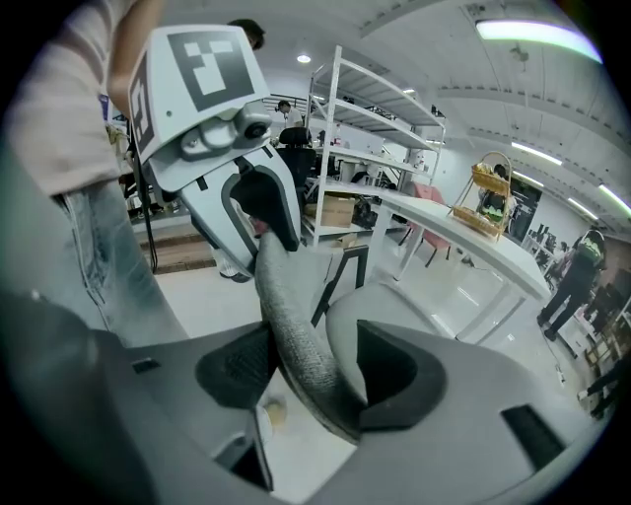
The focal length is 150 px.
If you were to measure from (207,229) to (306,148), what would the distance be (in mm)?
1574

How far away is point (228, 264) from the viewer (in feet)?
3.392

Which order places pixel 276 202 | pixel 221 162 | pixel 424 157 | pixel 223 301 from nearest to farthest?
pixel 221 162 < pixel 276 202 < pixel 223 301 < pixel 424 157

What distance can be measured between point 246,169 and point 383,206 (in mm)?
765

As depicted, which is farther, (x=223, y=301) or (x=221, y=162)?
(x=223, y=301)

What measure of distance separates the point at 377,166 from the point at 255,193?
15.208ft

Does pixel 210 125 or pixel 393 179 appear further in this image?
pixel 393 179

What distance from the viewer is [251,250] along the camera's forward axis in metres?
0.123

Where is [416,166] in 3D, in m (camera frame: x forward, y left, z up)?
(1.898, -1.549, 1.278)

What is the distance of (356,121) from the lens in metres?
1.471

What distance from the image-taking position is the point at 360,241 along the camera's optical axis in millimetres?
1912

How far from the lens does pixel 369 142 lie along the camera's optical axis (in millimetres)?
3764

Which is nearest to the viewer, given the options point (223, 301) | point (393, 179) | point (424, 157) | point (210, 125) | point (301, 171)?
point (210, 125)

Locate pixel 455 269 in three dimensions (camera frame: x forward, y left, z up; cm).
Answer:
(155.2, -183.8, -29.8)

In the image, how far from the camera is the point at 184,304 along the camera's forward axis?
84.0 cm

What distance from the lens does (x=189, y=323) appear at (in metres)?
0.743

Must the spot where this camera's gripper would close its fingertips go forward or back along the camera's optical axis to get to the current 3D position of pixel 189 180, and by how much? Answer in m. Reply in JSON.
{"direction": "back", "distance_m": 0.028}

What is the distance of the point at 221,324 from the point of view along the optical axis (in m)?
0.787

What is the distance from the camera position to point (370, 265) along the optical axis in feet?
3.092

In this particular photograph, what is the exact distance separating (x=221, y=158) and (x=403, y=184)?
307.0 centimetres

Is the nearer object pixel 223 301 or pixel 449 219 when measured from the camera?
pixel 449 219

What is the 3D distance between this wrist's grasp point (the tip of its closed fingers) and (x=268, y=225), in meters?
0.109

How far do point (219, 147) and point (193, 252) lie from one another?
156.9 cm

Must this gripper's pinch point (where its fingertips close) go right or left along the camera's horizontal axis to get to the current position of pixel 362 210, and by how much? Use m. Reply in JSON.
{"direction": "right", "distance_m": 0.567}

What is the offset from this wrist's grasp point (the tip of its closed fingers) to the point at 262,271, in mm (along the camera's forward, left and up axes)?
(6, 37, 34)

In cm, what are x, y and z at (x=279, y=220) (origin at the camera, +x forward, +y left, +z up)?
(15.4, 4.1, 2.9)
